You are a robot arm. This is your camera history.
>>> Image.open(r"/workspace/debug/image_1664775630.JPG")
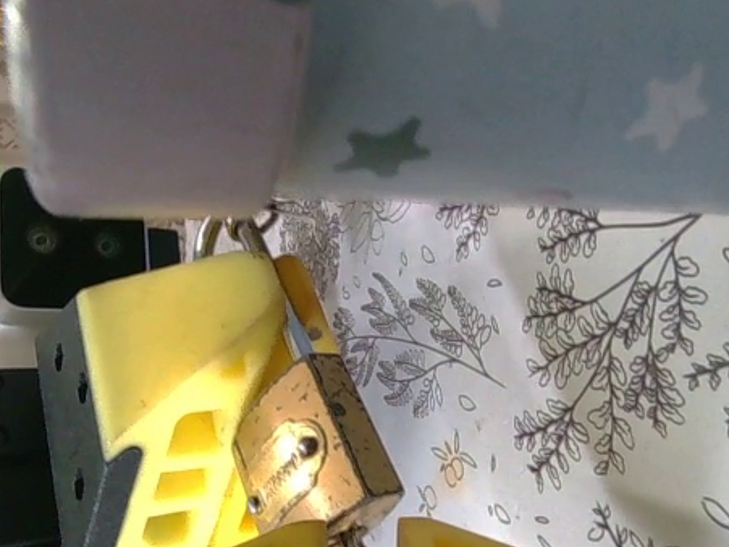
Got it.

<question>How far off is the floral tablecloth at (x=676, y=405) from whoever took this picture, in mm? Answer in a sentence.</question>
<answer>Relative to the camera, the floral tablecloth at (x=676, y=405) sits at a depth of 84 mm.</answer>
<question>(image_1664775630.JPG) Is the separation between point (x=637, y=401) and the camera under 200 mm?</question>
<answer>Yes</answer>
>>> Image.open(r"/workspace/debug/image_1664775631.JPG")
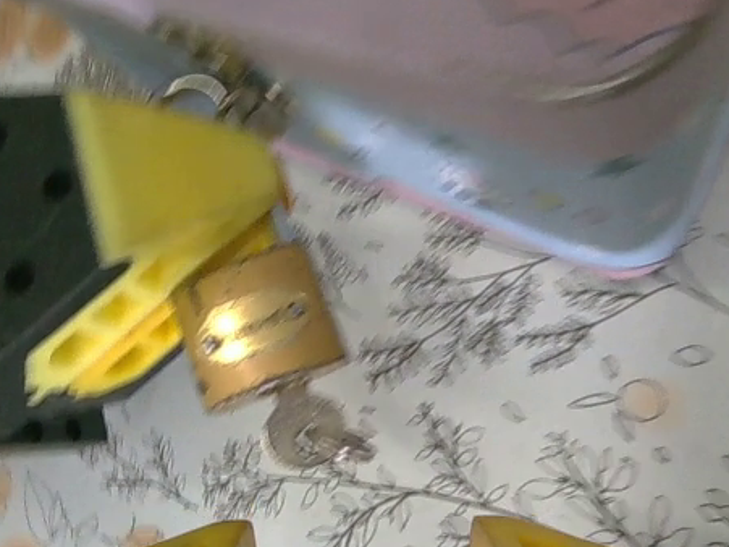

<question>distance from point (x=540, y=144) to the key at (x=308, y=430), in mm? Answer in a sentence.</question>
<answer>Point (x=540, y=144) and the key at (x=308, y=430) are 110 mm apart.</answer>
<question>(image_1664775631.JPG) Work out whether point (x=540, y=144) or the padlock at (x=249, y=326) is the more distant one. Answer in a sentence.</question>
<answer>Looking at point (x=540, y=144) and the padlock at (x=249, y=326), the one further back is the padlock at (x=249, y=326).</answer>
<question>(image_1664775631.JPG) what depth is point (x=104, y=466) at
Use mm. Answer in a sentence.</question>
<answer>Point (x=104, y=466) has a depth from the camera of 197 mm.</answer>
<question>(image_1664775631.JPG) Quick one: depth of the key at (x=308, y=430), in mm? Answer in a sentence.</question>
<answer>The depth of the key at (x=308, y=430) is 168 mm.</answer>
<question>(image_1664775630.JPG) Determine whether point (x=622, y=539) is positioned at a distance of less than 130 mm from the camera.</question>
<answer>Yes</answer>
